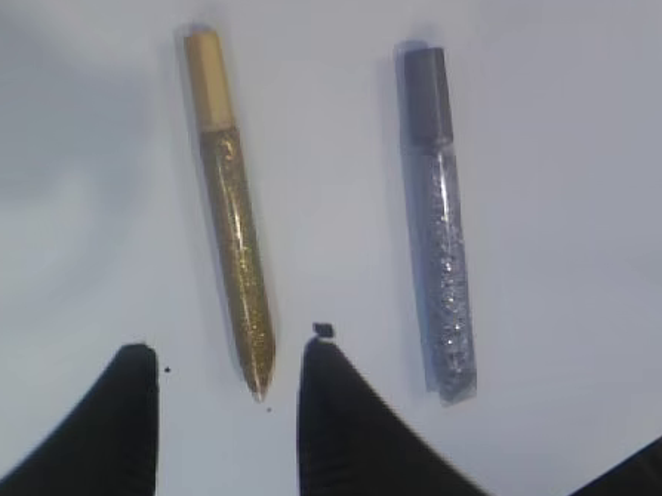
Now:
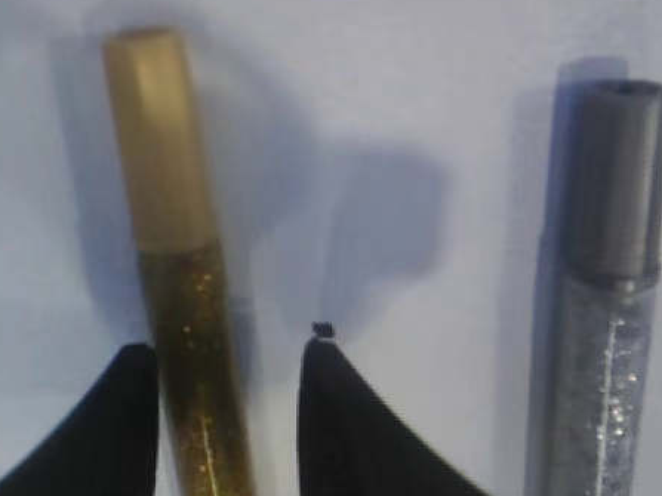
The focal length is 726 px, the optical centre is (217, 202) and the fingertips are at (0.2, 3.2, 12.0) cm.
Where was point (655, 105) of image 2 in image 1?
[433, 53]
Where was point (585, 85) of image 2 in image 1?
[408, 52]
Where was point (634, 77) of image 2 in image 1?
[430, 47]
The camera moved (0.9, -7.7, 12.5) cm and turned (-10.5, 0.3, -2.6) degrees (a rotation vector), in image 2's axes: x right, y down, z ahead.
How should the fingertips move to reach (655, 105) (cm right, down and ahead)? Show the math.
Same point in image 1: (433, 53)
Lens distortion: small
Without the rotation = (433, 53) rotated by (10.5, -0.3, 2.6) degrees = (451, -82)
Disparity in x = 451 − 655 = -204 px
Pixels from centre = 451 − 217 = 234 px
Depth = (focal length × move right − pixels from centre × move ahead) / disparity = (726 × 0.9 − 234 × 12.5) / (-204) = (653.4 − 2925) / (-204) = -2271.6 / (-204) = 11.1 cm
Right of the camera = (x − centre x) × depth / focal length = (655 − 217) × 11.1 / 726 = 6.7 cm
Down from the camera = (y − centre y) × depth / focal length = (105 − 202) × 11.1 / 726 = -1.5 cm
Offset = (right, down, depth) − fingertips = (6.7, -1.5, 11.1) − (0.2, 3.2, 12.0) = (6.5, -4.7, -0.9) cm
Would the fingertips close on that exact spot? no
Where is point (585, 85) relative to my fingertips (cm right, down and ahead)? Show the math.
Same point in image 1: (408, 52)
Lens distortion: small
Without the rotation = (408, 52) rotated by (10.5, -0.3, 2.6) degrees = (425, -84)
Disparity in y = -84 − 85 = -169 px
Pixels from centre = -84 − 202 = -286 px
Depth = (focal length × move down − pixels from centre × move ahead) / disparity = (726 × (-7.7) − (-286) × 12.5) / (-169) = (-5590.2 − (-3575)) / (-169) = -2015.2 / (-169) = 11.9 cm
Right of the camera = (x − centre x) × depth / focal length = (585 − 217) × 11.9 / 726 = 6.0 cm
Down from the camera = (y − centre y) × depth / focal length = (85 − 202) × 11.9 / 726 = -1.9 cm
Offset = (right, down, depth) − fingertips = (6.0, -1.9, 11.9) − (0.2, 3.2, 12.0) = (5.8, -5.1, -0.1) cm
Would the fingertips close on that exact spot? no
